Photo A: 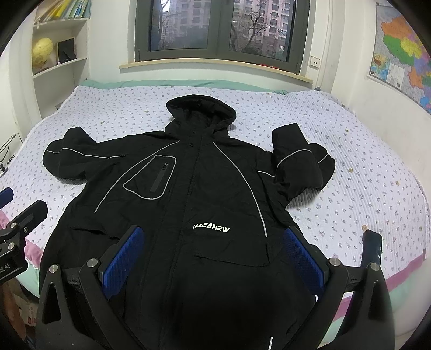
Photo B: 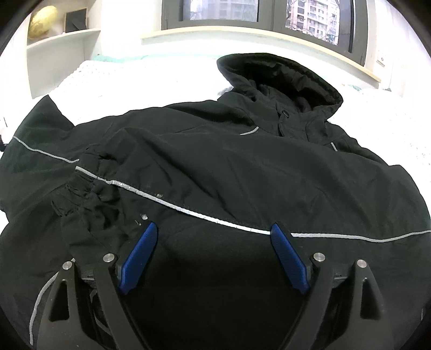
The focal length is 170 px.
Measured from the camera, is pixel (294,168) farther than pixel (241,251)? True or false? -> true
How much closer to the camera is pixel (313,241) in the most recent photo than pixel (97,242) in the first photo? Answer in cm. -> 12.9 centimetres
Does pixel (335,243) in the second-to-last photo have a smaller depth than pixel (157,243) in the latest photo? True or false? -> false
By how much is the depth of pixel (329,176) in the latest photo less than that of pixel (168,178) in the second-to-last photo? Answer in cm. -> 27.6 centimetres
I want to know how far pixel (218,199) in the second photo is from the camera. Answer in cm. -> 13.1 centimetres
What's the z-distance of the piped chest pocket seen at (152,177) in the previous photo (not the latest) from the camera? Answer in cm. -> 40.9 centimetres
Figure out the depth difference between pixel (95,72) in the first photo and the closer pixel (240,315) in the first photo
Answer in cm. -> 59.4 centimetres
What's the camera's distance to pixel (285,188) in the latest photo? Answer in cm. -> 13.3 centimetres
